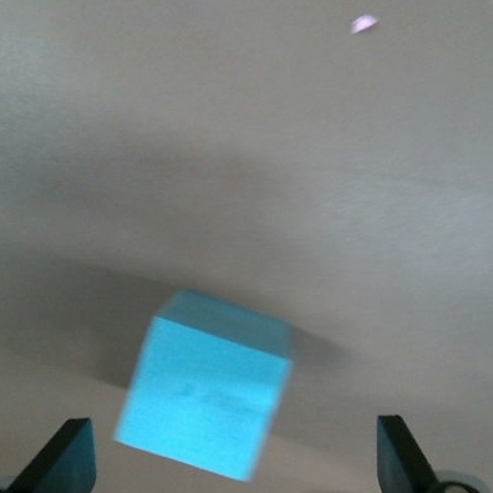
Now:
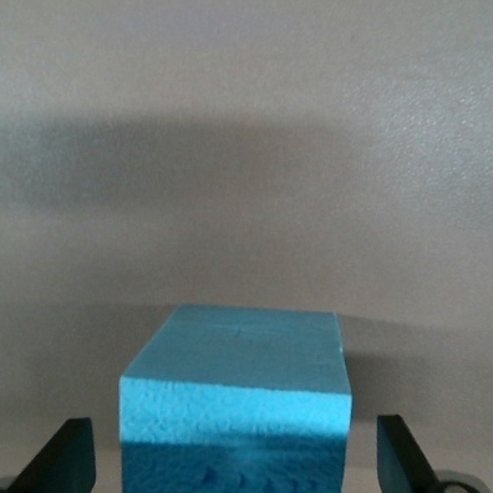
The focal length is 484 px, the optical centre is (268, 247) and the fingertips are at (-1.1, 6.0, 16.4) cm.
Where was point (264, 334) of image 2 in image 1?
[239, 319]
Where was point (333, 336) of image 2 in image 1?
[284, 330]
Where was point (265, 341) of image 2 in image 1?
[241, 323]
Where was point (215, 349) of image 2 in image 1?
[208, 318]
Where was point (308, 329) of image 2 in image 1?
[267, 324]
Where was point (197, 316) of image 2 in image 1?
[194, 298]
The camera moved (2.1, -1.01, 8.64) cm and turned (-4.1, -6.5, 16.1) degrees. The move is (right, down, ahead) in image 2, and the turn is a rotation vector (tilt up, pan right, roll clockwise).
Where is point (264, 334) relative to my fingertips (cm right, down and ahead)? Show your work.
Match in image 1: (239, 319)
Lens distortion: small
Corrected for the turn = (239, 319) rotated by (4.1, 6.5, -16.1) degrees = (309, 282)
Shift in y = 282 − 334 = -52 px
Pixels from centre = 282 − 247 = 35 px
Depth = (focal length × move down − pixels from centre × move ahead) ÷ shift = (484 × (-1.01) − 35 × 8.64) ÷ (-52) = (-488.84 − 302.4) ÷ (-52) = -791.24 ÷ (-52) = 15.2 cm
Right of the camera = (x − centre x) × depth ÷ focal length = (264 − 268) × 15.2 ÷ 484 = -0.1 cm
Down from the camera = (y − centre y) × depth ÷ focal length = (334 − 247) × 15.2 ÷ 484 = 2.7 cm
From the fingertips = (right, down, depth) − fingertips = (-0.1, 2.7, 15.2) − (-1.1, 6.0, 16.4) = (1.0, -3.3, -1.2) cm
Is that point where the fingertips would close? no
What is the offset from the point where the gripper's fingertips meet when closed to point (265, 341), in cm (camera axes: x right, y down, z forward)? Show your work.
Match in image 1: (241, 323)
Lens distortion: small
Corrected for the turn = (241, 323) rotated by (4.1, 6.5, -16.1) degrees = (312, 285)
Shift in y = 285 − 341 = -56 px
Pixels from centre = 285 − 247 = 38 px
Depth = (focal length × move down − pixels from centre × move ahead) ÷ shift = (484 × (-1.01) − 38 × 8.64) ÷ (-56) = (-488.84 − 328.32) ÷ (-56) = -817.16 ÷ (-56) = 14.6 cm
Right of the camera = (x − centre x) × depth ÷ focal length = (265 − 268) × 14.6 ÷ 484 = -0.1 cm
Down from the camera = (y − centre y) × depth ÷ focal length = (341 − 247) × 14.6 ÷ 484 = 2.8 cm
From the fingertips = (right, down, depth) − fingertips = (-0.1, 2.8, 14.6) − (-1.1, 6.0, 16.4) = (1.0, -3.2, -1.8) cm
Is that point where the fingertips would close? no
